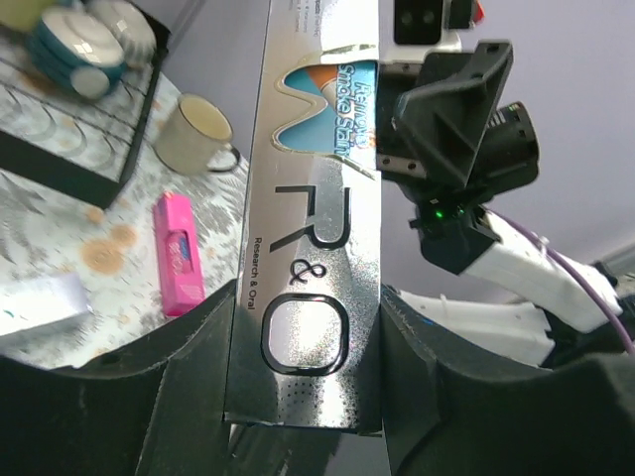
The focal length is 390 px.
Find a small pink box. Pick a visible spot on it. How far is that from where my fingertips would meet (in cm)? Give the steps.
Where the fingertips would meet: at (306, 288), depth ≈ 14.9 cm
Small pink box: at (175, 228), depth ≈ 48.1 cm
Forward = object depth − fingertip depth = 48.1 − 14.9 = 33.2 cm
Right of the fingertips ≈ -16.5 cm
Down from the fingertips ≈ -3.4 cm
Distance = √(forward² + right² + down²) = √(33.2² + (-16.5)² + (-3.4)²) = 37.2 cm
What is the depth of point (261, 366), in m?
0.111
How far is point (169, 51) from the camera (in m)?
0.722
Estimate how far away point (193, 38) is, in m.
0.699
